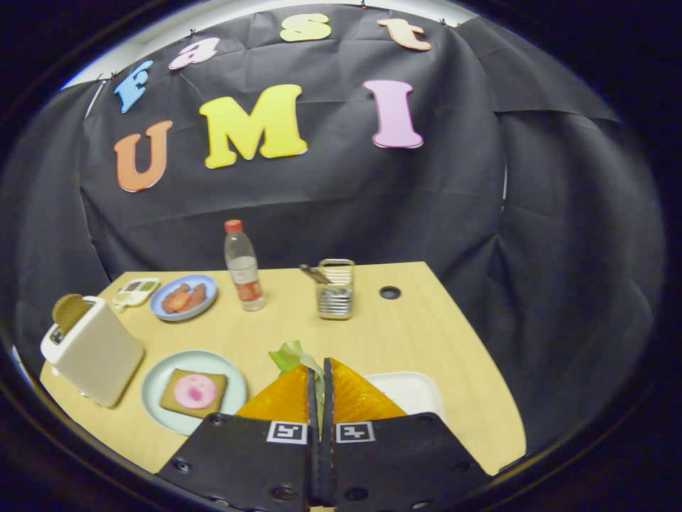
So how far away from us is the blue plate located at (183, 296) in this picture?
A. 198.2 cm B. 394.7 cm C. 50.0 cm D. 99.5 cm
C. 50.0 cm
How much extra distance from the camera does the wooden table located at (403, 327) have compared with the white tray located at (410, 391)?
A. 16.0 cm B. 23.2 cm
A. 16.0 cm
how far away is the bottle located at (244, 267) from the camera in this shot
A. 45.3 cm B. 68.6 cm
A. 45.3 cm
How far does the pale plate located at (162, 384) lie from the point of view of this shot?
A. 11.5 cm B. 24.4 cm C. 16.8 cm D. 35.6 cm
B. 24.4 cm
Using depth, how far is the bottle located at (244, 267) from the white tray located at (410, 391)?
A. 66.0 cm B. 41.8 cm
B. 41.8 cm
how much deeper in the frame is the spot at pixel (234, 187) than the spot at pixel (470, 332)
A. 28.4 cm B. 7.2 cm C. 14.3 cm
A. 28.4 cm
